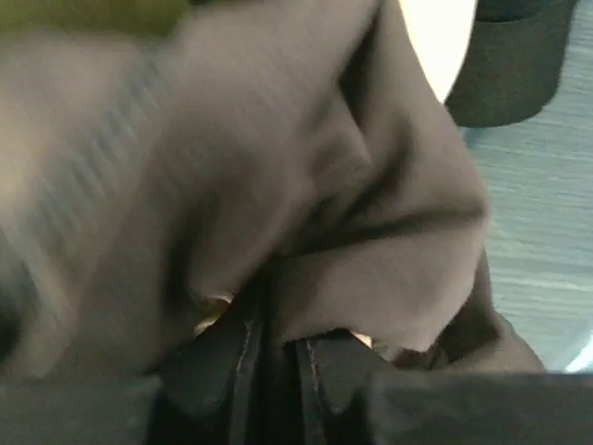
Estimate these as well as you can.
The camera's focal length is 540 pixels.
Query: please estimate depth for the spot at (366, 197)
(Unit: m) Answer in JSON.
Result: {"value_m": 0.108}
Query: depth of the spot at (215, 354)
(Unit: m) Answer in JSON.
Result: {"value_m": 0.090}
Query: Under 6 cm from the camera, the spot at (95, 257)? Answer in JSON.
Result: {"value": false}
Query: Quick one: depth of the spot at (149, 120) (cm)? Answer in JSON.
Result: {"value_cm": 8.9}
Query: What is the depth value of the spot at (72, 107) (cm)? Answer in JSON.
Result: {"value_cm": 9.1}
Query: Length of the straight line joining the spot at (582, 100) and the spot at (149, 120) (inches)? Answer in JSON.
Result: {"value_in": 7.0}
